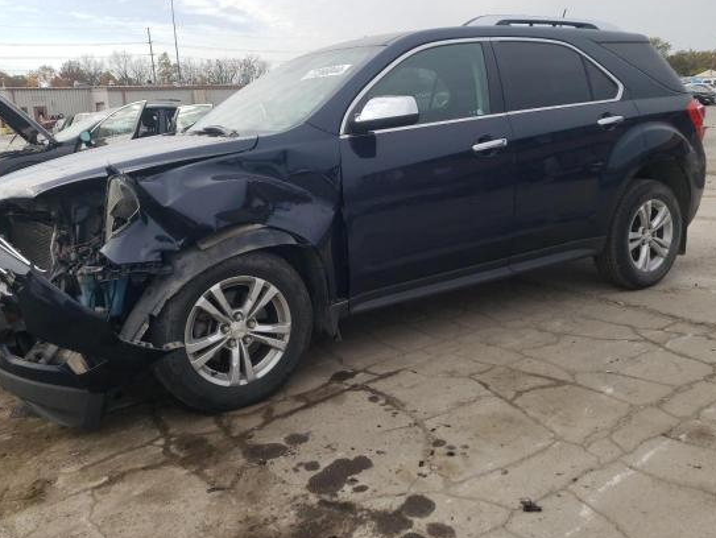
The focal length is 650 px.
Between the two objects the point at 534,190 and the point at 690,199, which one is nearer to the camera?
the point at 534,190

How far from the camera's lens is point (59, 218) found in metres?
3.22

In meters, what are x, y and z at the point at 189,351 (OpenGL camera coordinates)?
(-0.80, -0.39, -3.07)

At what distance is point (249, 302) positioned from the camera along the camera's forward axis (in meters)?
3.21

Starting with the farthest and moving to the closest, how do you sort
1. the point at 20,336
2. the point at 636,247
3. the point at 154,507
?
1. the point at 636,247
2. the point at 20,336
3. the point at 154,507

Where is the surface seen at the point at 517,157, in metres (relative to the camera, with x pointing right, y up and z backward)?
(0.99, 0.69, -4.03)

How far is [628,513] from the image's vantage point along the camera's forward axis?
2.39 metres

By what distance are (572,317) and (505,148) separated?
51.6 inches

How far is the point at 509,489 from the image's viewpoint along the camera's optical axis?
101 inches

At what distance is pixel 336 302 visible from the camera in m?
3.54

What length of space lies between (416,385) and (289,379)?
0.71m

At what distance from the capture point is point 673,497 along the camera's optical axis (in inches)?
97.0

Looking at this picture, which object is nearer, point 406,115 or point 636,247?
point 406,115

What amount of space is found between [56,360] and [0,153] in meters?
7.50

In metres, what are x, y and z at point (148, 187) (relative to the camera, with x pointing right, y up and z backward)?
(-0.95, 0.37, -2.92)

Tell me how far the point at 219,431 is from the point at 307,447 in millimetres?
474

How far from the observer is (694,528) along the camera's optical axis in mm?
2297

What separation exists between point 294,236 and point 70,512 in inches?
61.9

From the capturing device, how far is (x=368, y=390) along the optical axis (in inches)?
138

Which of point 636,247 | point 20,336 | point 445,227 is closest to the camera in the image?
point 20,336

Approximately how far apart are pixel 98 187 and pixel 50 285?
0.66m

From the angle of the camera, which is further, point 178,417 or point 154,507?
point 178,417

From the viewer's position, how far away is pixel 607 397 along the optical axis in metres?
3.28
